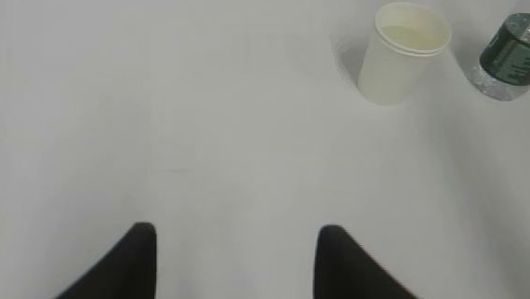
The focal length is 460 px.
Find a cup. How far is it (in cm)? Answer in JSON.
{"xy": [411, 34], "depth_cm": 45.7}
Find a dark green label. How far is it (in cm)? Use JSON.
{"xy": [504, 59], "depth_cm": 46.5}
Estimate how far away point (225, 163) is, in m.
0.409
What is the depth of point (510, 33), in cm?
45.6
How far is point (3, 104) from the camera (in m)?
0.427
